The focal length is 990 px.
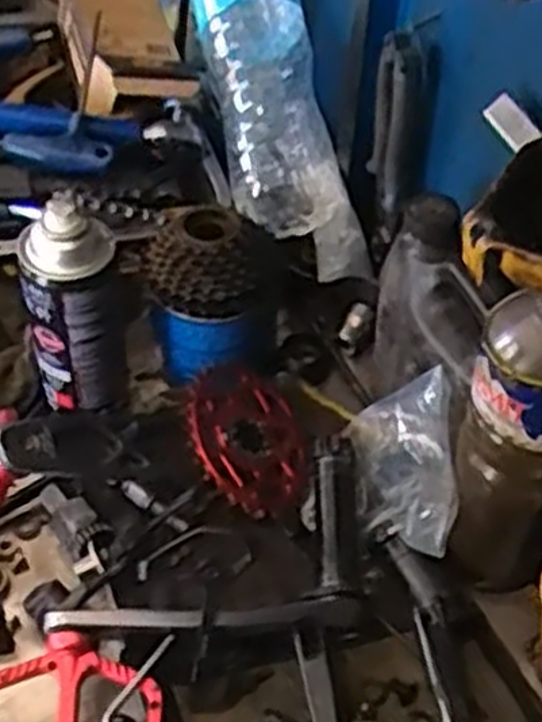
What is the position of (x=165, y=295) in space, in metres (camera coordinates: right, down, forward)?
(-0.075, -0.045, 0.733)

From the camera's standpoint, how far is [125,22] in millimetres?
904

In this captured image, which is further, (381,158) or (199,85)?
(199,85)

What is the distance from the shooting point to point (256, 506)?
693 mm

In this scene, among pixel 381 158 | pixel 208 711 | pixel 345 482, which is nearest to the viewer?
pixel 208 711

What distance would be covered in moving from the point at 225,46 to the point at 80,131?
5.36 inches

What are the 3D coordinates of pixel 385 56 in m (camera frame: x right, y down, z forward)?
(0.080, -0.207, 0.719)

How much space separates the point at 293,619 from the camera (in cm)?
60.7

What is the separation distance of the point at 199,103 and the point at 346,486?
0.368 meters

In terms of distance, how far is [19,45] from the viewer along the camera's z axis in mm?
960

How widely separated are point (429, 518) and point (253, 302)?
21.1 centimetres

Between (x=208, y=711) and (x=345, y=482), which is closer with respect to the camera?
(x=208, y=711)

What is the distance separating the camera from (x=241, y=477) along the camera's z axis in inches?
27.73

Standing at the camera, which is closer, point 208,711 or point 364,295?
point 208,711

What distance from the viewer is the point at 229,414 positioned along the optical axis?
2.383 ft

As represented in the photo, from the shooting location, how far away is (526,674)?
63.9 cm

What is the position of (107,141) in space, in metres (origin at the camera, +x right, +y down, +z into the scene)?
(-0.131, -0.173, 0.840)

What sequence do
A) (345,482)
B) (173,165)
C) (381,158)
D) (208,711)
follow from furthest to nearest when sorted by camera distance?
(173,165)
(381,158)
(345,482)
(208,711)

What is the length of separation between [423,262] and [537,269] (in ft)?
0.669

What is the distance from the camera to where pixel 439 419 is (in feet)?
2.070

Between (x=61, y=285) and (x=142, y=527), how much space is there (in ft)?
0.562

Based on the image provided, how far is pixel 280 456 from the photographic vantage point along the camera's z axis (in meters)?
0.737

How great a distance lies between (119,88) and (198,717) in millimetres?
503
